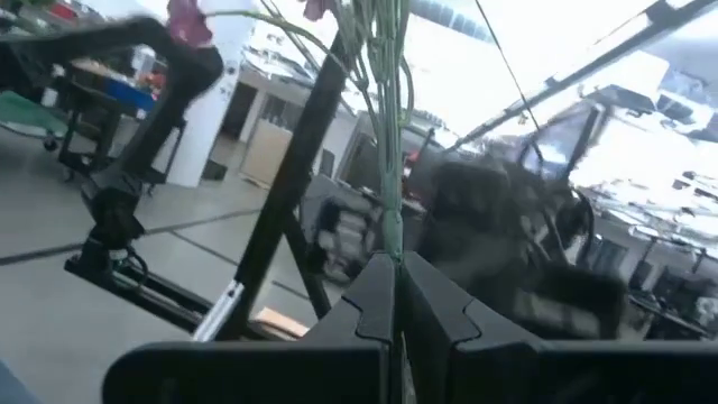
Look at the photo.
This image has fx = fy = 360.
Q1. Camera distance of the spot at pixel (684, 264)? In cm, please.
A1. 370.2 cm

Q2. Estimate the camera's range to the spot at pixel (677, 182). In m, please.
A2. 3.647 m

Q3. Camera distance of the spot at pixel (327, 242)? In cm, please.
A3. 25.4 cm

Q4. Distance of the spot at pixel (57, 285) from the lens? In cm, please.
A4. 177.8 cm

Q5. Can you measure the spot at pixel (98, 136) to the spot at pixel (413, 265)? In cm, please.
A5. 391.8 cm

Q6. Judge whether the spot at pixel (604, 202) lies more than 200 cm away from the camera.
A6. yes

